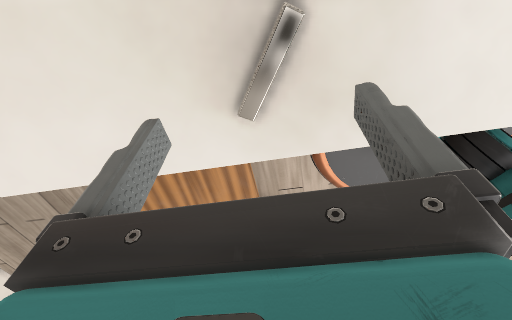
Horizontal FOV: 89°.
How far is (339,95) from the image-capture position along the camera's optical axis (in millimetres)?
213

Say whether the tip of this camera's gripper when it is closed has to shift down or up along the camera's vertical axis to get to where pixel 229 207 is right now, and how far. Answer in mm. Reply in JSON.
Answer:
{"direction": "down", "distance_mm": 37}

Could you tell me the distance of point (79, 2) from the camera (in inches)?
6.88

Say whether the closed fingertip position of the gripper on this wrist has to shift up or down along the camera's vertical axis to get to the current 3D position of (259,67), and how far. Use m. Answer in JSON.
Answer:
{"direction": "up", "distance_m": 0.044}

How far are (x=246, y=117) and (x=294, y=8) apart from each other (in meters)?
0.087

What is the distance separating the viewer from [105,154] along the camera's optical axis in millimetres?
257

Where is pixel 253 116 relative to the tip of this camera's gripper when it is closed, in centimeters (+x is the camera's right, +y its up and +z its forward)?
(-0.2, 1.2, 6.7)

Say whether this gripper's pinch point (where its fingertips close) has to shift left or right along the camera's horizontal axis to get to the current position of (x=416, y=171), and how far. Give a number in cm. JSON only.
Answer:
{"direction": "right", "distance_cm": 5.1}

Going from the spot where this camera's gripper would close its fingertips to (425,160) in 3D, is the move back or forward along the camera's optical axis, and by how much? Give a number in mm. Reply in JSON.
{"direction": "back", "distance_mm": 67}

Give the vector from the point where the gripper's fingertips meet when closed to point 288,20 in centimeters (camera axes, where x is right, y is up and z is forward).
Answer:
(2.2, 6.8, 2.1)

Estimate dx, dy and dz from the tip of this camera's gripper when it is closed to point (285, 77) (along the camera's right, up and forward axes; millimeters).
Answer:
(24, 40, 54)

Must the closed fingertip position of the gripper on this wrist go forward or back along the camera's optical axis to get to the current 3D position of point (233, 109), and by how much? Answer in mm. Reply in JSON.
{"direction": "forward", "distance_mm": 72}

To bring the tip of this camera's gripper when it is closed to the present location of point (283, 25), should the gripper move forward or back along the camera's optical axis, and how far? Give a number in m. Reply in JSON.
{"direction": "forward", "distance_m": 0.023}

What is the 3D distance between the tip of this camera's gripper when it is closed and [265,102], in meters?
0.072

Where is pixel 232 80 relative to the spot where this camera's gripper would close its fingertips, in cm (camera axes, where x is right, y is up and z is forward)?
(-1.8, 3.9, 5.6)

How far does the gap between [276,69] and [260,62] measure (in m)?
0.013

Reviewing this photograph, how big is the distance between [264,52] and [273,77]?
19 mm

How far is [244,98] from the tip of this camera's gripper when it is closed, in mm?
64

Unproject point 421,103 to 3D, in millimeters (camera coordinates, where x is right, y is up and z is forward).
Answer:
(138, 47, 216)

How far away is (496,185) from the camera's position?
17.55 inches
